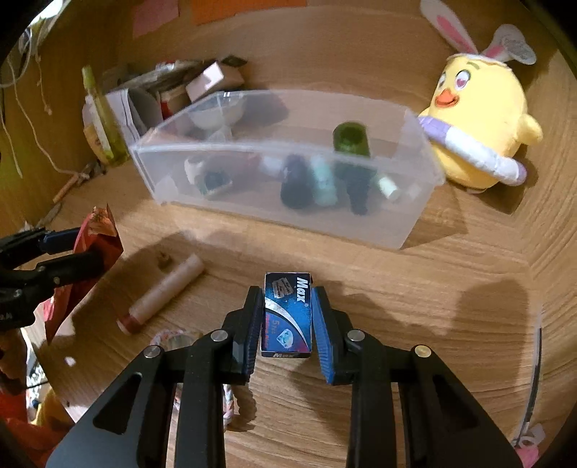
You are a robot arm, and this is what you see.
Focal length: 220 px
> Find out if the spot at pixel column 237, row 351 is farther than 30 mm from the camera
Reply YES or NO.
YES
> I'm wondering how far the spot at pixel column 377, row 130 is from the spot at pixel column 169, row 147.
Roughly 228 mm.
> How far away does the spot at pixel column 175, row 339 sit from the point where this was shot?
Roughly 116 mm.
